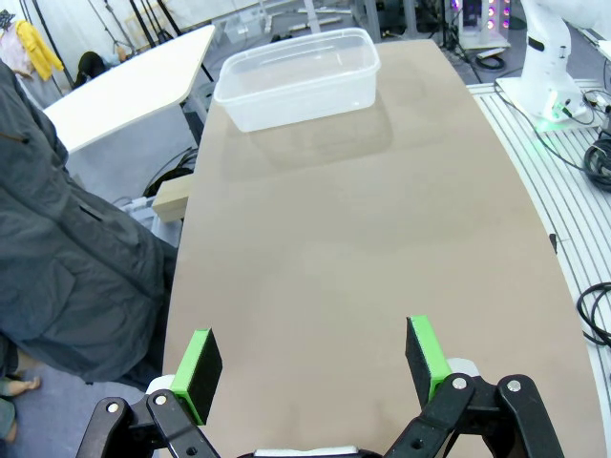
What's the camera depth reading for the point at column 99, row 176, in centimeters? Return JSON.
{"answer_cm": 247.1}
Let me check the distance from the point at column 518, row 86 to the point at column 99, row 176. (Unit: centimeters) Return JSON.
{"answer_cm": 285.3}
Is the point at column 119, row 162 at less than 400 cm from the camera? Return JSON.
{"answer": true}
For the point at column 370, row 399 and the point at column 518, row 86, which is farther from the camera? Return JSON.
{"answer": "point at column 518, row 86"}
Which of the point at column 281, row 304 and the point at column 175, row 197 is at the front, depth-wise? Return JSON.
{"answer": "point at column 281, row 304"}
Find the distance between the point at column 329, row 445 and the camera. (Unit: centimeters) Return JSON.
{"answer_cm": 36.5}
What's the distance between the point at column 281, row 304 and the point at column 329, row 445, in centimeters? Return JSON.
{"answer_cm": 20.4}
